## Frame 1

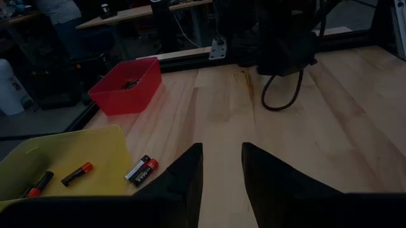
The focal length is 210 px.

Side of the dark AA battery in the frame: left.
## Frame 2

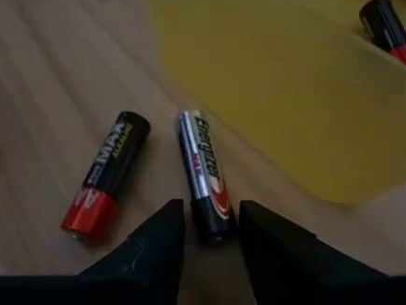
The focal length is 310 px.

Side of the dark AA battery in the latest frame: right.
